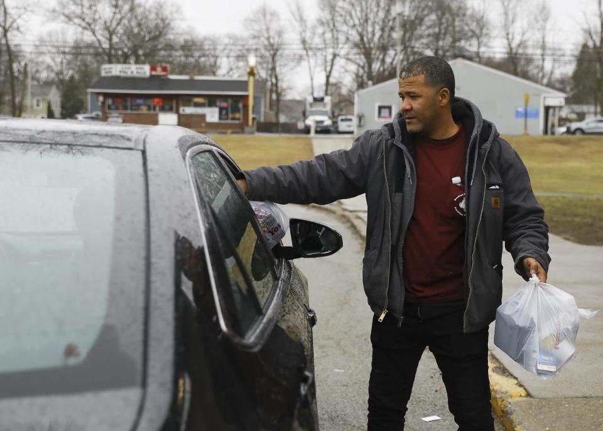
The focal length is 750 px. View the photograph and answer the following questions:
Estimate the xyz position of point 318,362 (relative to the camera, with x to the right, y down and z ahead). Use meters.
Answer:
(0.12, 1.05, 5.36)

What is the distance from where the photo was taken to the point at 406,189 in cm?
305

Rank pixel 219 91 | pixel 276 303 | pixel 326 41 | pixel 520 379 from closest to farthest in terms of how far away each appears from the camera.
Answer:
pixel 276 303 → pixel 520 379 → pixel 219 91 → pixel 326 41

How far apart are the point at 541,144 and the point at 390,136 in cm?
3409

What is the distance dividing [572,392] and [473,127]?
2110 mm

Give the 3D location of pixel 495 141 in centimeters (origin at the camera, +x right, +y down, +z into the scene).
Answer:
(81, -31, 314)

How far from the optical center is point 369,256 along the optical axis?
3.14m

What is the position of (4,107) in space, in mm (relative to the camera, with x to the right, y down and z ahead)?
(-27249, -9869, 68500)

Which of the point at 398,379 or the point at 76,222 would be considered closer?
the point at 76,222

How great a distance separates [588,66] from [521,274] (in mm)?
68363

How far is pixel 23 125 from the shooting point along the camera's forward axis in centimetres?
215

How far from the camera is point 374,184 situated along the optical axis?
10.4 feet

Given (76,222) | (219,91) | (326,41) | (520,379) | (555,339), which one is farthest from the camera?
(326,41)

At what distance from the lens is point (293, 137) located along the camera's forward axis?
39656 mm

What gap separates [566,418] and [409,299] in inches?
59.8

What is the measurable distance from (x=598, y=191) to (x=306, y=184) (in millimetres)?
18262

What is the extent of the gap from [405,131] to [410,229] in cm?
42

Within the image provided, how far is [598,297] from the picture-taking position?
6949 mm

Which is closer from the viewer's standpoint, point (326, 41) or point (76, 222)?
point (76, 222)

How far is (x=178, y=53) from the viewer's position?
6981cm

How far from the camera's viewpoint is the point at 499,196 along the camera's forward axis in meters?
3.03

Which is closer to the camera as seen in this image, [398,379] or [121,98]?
[398,379]

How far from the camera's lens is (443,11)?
69.1m
